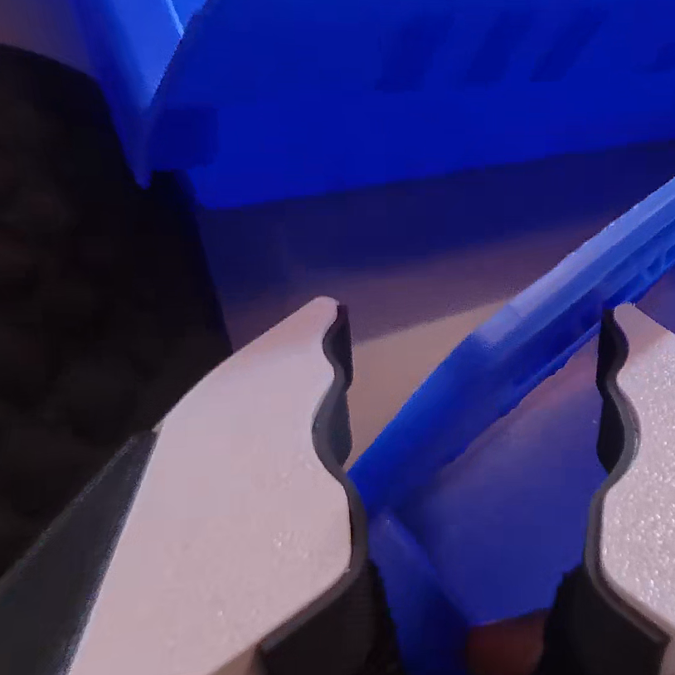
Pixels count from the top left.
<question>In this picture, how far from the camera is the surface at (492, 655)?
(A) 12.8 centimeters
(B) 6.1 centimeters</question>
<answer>A</answer>
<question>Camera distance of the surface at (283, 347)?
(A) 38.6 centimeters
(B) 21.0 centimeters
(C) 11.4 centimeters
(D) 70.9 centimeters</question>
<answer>C</answer>
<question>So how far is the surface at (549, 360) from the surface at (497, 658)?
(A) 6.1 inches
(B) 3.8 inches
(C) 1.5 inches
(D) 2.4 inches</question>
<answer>D</answer>
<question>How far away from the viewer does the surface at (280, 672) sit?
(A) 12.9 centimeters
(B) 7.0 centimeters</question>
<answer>B</answer>
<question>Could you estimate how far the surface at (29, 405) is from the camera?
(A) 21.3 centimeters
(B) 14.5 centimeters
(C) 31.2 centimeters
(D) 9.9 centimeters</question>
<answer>B</answer>
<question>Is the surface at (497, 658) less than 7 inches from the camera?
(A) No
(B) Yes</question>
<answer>B</answer>
